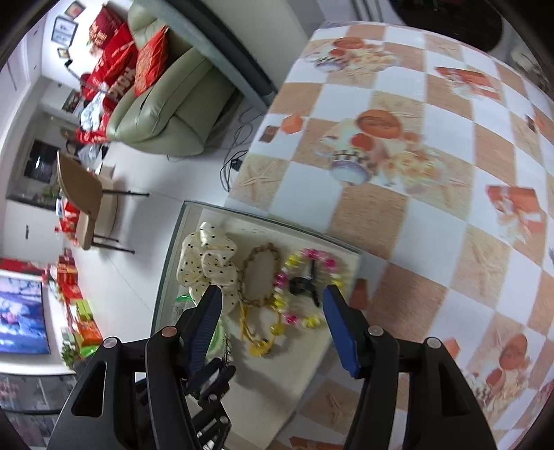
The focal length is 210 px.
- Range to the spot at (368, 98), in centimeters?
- The spot at (368, 98) lies at roughly 19.5 centimeters from the camera.
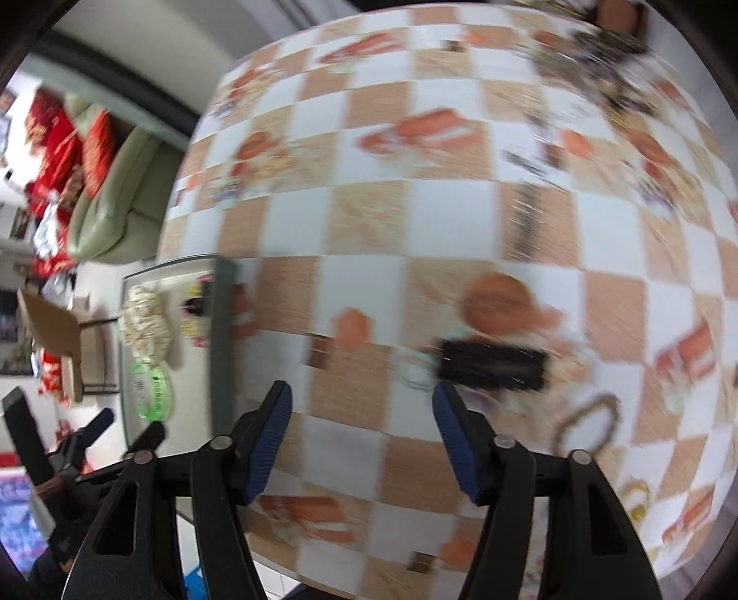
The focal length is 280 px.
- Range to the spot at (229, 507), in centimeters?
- The spot at (229, 507) lies at roughly 5.1 centimeters from the camera.
